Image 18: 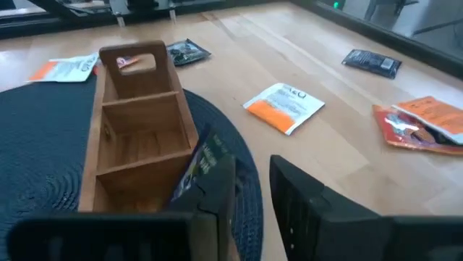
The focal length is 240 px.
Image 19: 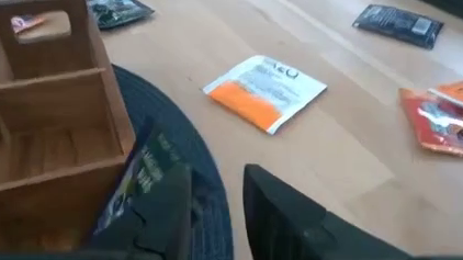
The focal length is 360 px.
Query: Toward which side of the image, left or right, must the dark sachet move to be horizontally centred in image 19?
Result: Left
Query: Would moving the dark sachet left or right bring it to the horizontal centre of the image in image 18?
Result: Left
